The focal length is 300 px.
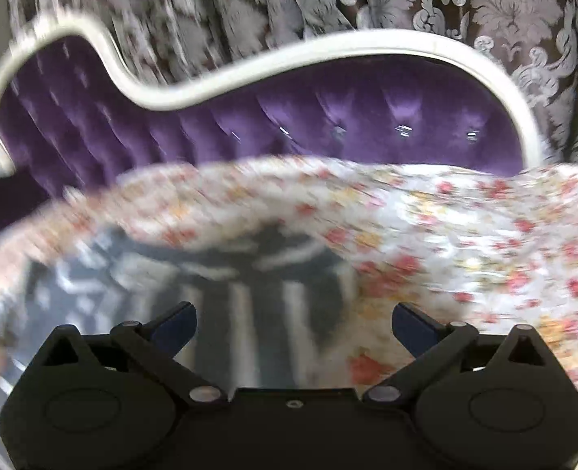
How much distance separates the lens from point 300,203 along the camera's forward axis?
0.378 m

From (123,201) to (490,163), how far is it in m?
0.632

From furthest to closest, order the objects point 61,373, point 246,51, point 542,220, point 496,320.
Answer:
point 246,51 > point 542,220 > point 496,320 > point 61,373

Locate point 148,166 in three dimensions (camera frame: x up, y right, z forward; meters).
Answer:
(0.157, -0.324, 0.633)

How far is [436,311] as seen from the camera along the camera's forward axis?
202 millimetres

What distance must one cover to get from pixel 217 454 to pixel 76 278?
36.4 centimetres

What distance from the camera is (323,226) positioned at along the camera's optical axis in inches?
12.88

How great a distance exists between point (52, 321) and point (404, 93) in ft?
1.745

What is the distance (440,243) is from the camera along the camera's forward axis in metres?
0.262

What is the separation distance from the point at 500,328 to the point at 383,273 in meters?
0.111

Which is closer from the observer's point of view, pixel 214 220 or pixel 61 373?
pixel 61 373

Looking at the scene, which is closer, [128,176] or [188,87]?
[188,87]

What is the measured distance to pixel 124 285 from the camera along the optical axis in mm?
278

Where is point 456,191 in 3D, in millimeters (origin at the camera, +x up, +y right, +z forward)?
(53, 206, 331)

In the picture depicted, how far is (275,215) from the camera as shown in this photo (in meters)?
0.365

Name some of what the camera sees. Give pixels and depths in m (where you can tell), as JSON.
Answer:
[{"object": "grey damask curtain", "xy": [496, 10]}, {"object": "floral cloth", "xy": [475, 245], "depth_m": 0.248}]

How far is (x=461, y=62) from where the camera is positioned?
337mm

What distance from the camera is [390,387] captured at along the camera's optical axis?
0.057 metres
